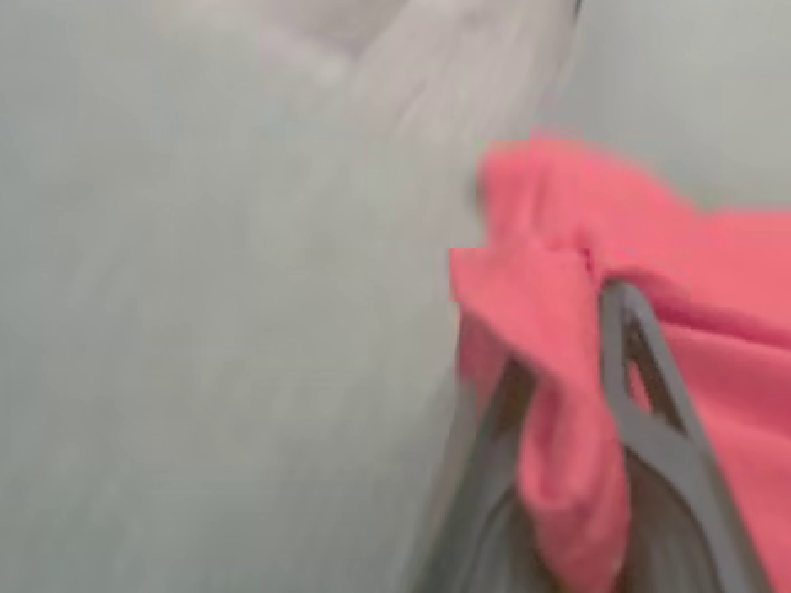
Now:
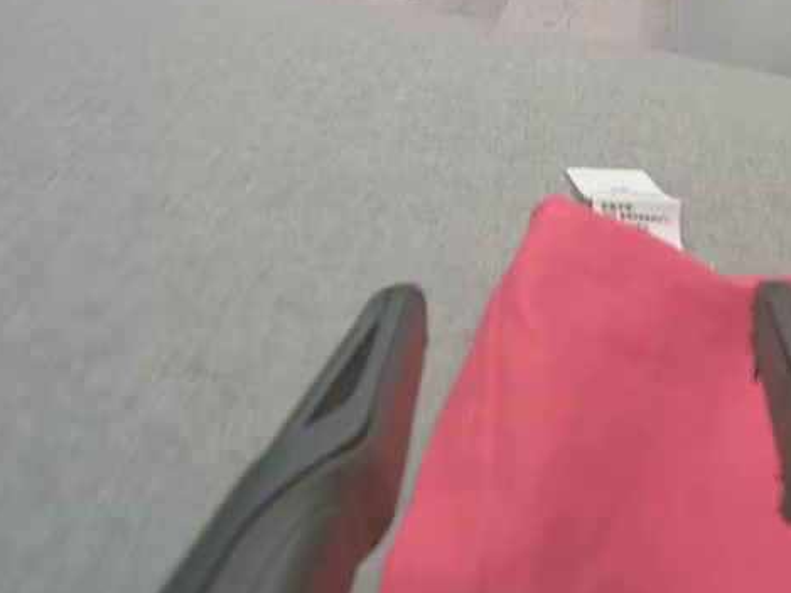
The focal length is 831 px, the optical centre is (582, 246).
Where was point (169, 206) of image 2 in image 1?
out of view
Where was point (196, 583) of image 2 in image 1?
on the gripper
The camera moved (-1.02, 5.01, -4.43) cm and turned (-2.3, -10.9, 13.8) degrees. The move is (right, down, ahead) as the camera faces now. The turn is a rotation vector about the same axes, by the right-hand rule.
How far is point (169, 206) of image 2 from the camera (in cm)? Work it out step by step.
Same point in image 1: out of view, so can't triangulate
Depth ≈ 20.9 cm
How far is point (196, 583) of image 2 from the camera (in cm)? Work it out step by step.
Same point in image 1: it moves with the camera, so can't triangulate
Depth ≈ 6.5 cm
